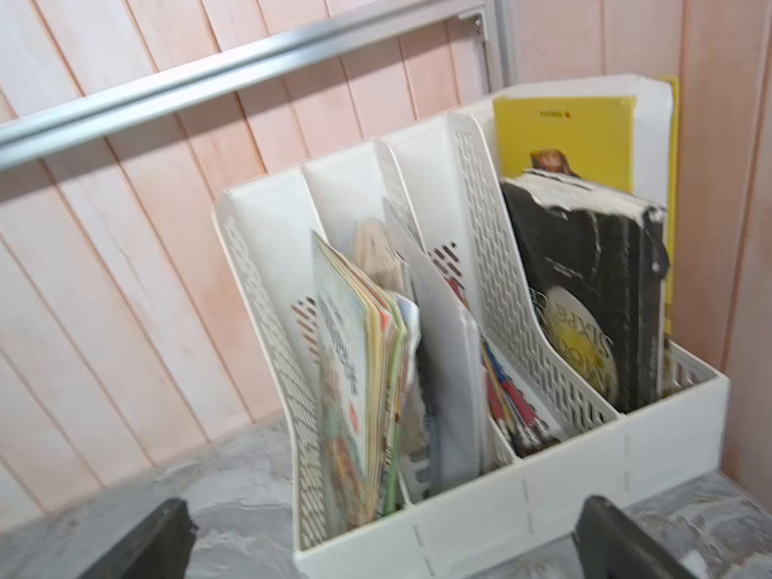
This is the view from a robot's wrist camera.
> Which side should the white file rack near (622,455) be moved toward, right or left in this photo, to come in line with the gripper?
left
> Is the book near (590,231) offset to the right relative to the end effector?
yes
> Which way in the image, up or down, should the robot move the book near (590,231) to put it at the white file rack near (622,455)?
down
